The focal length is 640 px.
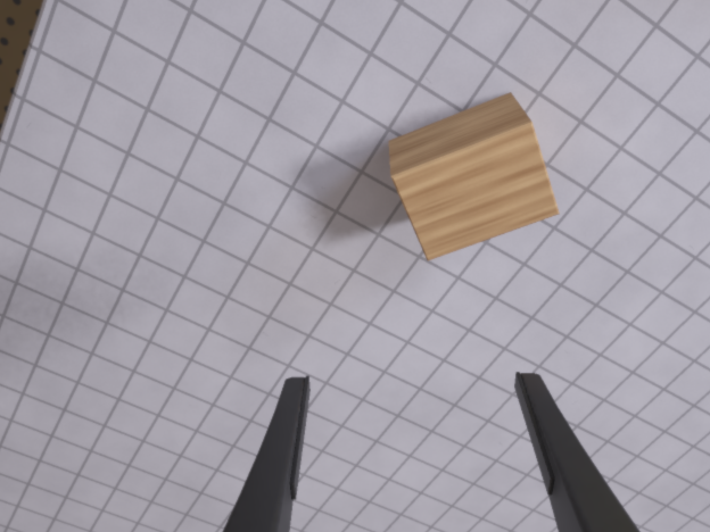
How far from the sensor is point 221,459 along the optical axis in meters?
0.432

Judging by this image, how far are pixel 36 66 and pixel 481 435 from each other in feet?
1.083

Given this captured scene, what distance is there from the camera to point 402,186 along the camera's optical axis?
277 mm

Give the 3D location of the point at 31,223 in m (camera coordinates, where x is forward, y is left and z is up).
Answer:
(0.346, 0.172, 0.023)

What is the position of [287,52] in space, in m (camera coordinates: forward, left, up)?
(0.297, 0.031, 0.099)

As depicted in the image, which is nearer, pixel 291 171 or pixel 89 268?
pixel 291 171

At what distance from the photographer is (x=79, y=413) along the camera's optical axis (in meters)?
0.413

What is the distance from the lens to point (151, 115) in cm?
31.4

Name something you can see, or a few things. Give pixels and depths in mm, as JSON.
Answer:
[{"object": "block", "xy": [471, 176], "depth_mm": 273}]

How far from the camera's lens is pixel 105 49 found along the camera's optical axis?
299mm

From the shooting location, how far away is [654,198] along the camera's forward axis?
328mm

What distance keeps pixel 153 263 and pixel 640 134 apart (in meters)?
0.266

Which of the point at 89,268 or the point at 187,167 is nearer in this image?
the point at 187,167

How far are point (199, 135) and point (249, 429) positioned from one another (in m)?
0.198

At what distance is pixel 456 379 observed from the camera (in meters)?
0.392

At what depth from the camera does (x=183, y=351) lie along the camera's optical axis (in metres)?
0.386

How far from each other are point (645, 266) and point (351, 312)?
16.8 cm
